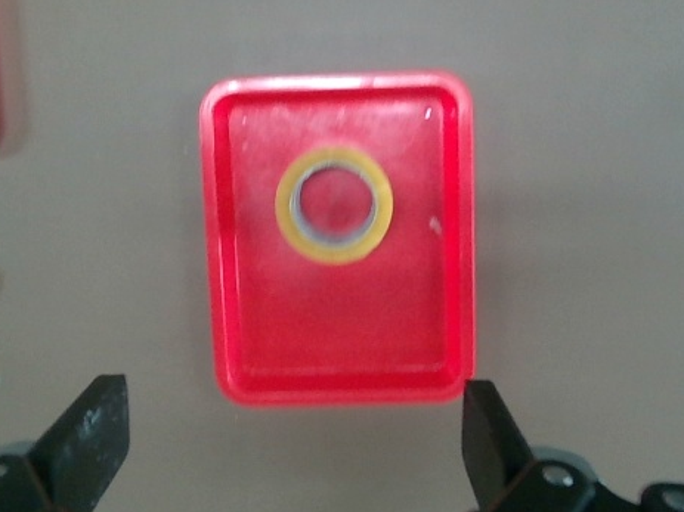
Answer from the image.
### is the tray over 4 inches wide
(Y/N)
Y.

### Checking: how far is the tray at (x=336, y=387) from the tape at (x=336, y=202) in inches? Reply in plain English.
Around 7.6 inches, point to point.

